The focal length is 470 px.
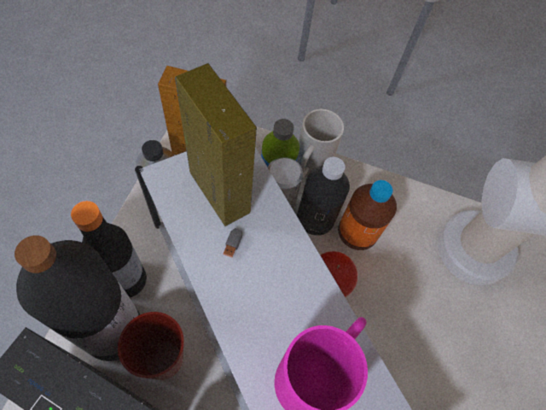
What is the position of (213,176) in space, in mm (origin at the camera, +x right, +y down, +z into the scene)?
(-65, -31, 510)

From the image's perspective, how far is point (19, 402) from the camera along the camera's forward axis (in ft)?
1.411

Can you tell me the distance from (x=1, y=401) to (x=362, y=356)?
3.938 ft

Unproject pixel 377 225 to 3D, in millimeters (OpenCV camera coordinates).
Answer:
(155, 31, 690)

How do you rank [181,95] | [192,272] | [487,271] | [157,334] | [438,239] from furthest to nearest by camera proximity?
[438,239]
[487,271]
[157,334]
[192,272]
[181,95]

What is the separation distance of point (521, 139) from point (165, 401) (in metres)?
1.654

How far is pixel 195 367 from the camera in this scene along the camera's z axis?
67.0cm

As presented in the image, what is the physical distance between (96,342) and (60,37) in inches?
64.66

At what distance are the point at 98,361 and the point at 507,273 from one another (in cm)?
63.6

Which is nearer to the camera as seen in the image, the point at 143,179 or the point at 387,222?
the point at 143,179

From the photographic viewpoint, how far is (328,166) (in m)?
0.649

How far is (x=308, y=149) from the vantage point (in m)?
0.743

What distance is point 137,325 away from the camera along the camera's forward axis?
0.600m

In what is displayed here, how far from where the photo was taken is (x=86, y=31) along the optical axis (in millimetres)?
1861

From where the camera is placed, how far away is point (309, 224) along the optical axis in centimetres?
75.3

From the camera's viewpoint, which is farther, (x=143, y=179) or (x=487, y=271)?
(x=487, y=271)

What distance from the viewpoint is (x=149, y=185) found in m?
0.603

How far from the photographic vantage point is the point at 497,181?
0.630 meters

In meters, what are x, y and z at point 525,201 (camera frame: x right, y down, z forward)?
(0.313, -0.005, 0.578)

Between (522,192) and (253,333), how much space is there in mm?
372

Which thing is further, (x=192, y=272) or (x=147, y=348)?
(x=147, y=348)

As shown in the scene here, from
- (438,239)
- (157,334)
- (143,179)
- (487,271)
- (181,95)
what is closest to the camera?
(181,95)

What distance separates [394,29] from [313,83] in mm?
489
